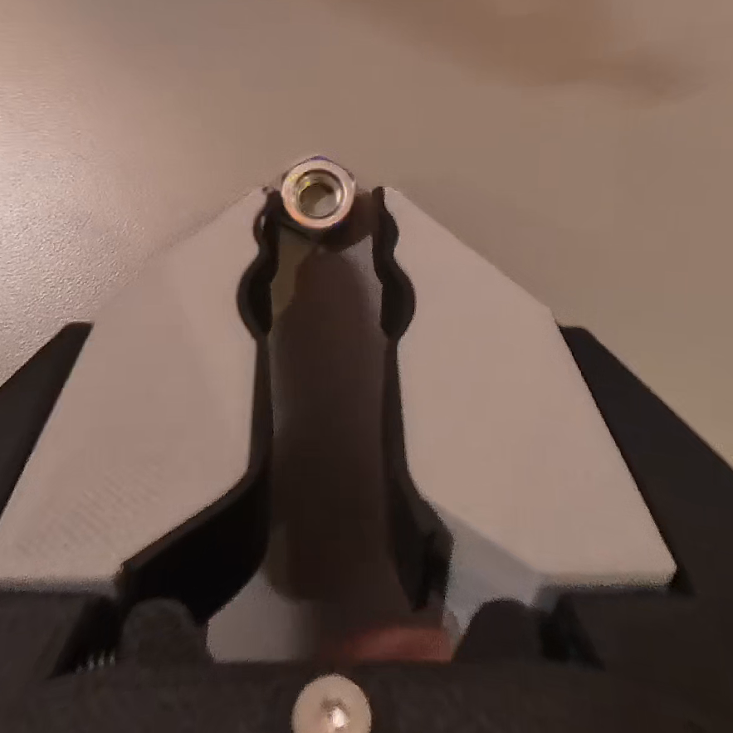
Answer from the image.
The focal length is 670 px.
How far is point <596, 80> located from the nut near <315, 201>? Roughly 3.0 inches.
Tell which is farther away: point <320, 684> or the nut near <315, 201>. The nut near <315, 201>.
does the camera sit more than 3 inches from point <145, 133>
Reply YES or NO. YES.
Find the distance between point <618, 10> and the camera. Roughly 6.2 inches.
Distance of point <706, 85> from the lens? Roughly 6.2 inches.
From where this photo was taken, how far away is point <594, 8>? Roughly 6.2 inches.
